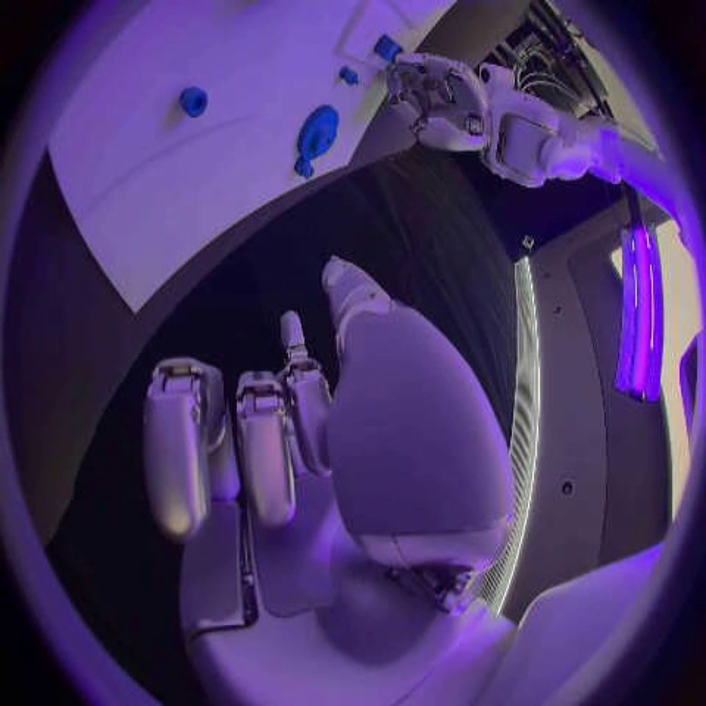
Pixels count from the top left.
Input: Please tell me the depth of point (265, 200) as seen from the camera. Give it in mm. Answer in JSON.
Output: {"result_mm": 211}
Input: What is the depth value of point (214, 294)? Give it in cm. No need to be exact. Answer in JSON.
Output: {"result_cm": 21}
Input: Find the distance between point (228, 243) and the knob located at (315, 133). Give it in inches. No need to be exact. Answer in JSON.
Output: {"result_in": 6}
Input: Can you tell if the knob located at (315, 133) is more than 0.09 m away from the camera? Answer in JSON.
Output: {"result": true}
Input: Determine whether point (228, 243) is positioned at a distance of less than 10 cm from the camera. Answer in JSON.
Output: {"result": false}
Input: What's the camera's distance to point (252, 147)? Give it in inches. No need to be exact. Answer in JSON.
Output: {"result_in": 5}
